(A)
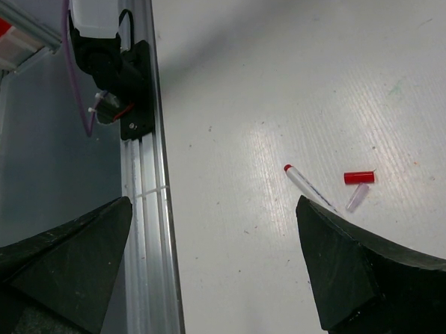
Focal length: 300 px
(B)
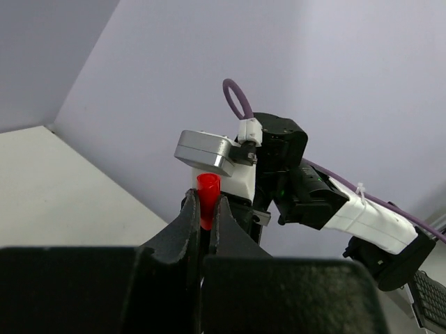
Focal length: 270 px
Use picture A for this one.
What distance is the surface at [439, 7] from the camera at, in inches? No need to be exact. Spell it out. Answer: thirteen inches
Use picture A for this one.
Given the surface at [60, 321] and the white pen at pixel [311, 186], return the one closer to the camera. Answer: the surface at [60, 321]
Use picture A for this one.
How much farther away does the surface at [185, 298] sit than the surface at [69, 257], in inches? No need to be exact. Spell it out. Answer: twelve inches
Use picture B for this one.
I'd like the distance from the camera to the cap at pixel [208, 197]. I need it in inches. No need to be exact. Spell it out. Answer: five inches
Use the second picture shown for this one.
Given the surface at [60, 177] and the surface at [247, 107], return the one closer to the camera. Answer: the surface at [247, 107]
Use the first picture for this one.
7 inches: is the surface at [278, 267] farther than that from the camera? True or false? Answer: true
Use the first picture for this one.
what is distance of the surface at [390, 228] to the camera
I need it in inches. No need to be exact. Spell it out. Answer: twelve inches
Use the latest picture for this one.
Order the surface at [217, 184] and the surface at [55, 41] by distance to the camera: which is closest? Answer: the surface at [217, 184]
